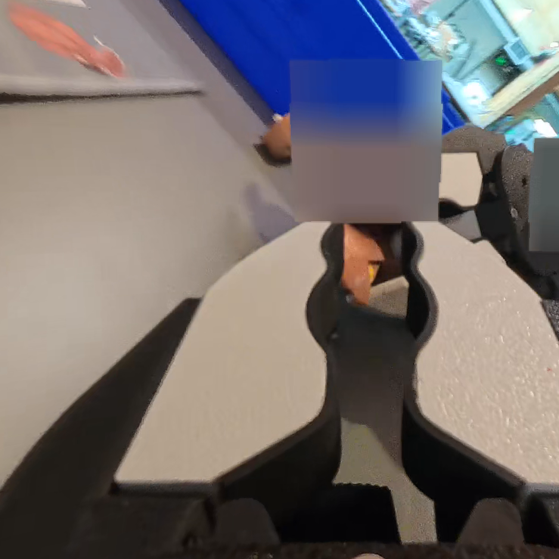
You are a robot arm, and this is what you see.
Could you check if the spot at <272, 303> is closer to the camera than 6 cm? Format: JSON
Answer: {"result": false}
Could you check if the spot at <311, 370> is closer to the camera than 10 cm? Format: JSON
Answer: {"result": true}
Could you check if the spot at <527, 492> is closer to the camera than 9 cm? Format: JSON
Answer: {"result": true}
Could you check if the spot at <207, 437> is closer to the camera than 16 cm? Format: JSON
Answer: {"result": true}
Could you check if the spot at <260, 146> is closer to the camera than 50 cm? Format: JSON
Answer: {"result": true}
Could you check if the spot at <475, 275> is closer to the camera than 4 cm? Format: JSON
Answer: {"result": false}
